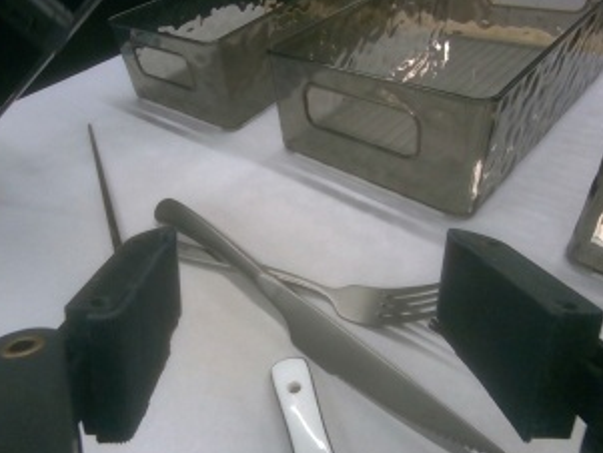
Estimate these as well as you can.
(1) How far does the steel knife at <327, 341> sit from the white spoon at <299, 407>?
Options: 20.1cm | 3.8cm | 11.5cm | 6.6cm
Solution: 3.8cm
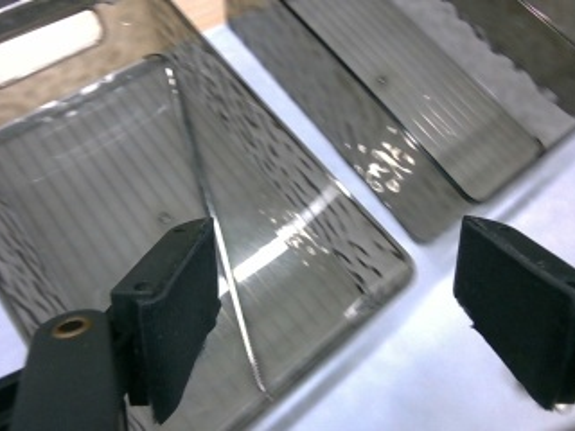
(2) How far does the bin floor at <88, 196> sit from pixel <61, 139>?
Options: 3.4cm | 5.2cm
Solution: 5.2cm
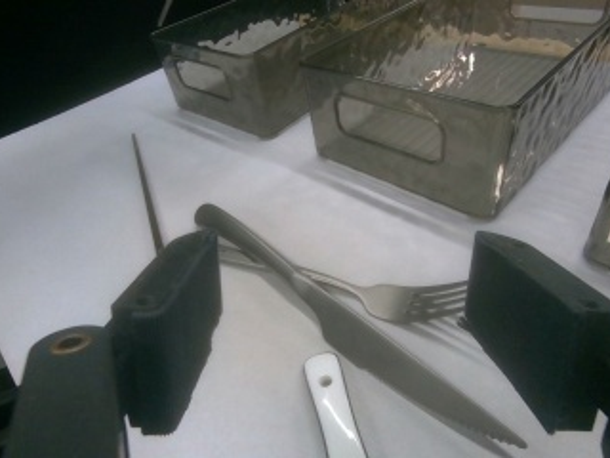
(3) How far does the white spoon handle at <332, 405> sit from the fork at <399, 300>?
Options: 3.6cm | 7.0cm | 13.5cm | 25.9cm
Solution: 7.0cm
